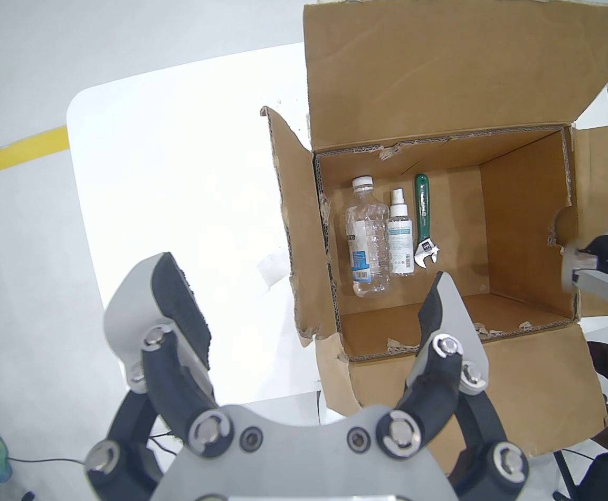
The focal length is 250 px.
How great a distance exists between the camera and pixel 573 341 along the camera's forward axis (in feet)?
0.878

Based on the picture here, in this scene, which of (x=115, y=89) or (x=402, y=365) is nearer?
(x=402, y=365)

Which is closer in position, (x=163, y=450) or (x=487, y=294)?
(x=487, y=294)

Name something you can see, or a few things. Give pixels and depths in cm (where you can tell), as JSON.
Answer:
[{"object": "wrench", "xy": [423, 219], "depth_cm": 42.6}, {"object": "clear bottle", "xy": [368, 237]}, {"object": "box", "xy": [516, 223], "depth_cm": 36.8}]

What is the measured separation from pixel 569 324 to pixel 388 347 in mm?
230

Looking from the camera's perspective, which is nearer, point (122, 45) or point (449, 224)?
point (449, 224)

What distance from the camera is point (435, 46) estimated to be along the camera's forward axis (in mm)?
184

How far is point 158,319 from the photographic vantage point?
8.7cm

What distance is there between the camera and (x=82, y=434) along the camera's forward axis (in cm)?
103.9

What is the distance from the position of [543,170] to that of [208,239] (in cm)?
49.7

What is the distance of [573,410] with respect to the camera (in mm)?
238

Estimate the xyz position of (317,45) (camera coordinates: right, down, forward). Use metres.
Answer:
(0.010, -0.144, 0.177)

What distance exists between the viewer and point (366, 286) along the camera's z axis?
1.294ft

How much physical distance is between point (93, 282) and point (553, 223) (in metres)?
1.432

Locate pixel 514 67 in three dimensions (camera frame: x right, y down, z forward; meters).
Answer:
(0.180, -0.158, 0.202)

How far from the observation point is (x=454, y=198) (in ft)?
1.405

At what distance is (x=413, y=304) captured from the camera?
432mm

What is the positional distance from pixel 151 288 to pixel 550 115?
1.297 ft
